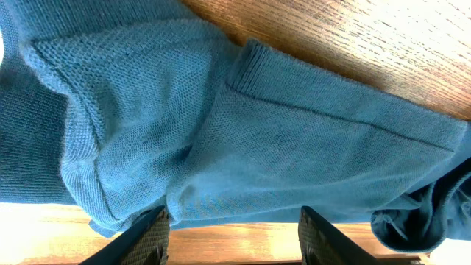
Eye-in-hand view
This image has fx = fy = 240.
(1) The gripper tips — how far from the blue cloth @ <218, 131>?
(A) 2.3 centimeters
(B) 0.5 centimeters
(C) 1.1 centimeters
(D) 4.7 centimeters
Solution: D
